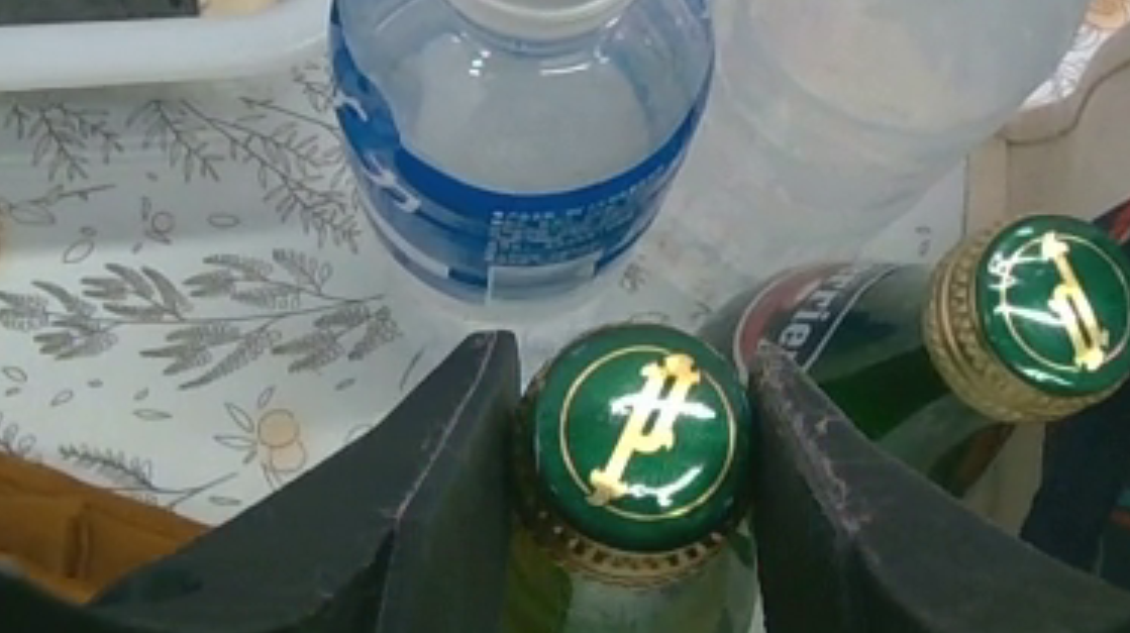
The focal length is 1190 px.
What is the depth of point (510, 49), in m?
0.162
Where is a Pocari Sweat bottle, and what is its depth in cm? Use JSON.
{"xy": [522, 46], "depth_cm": 16.1}
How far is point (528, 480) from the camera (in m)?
0.130
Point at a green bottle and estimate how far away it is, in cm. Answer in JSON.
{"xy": [631, 576], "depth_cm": 13.0}
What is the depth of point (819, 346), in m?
0.218
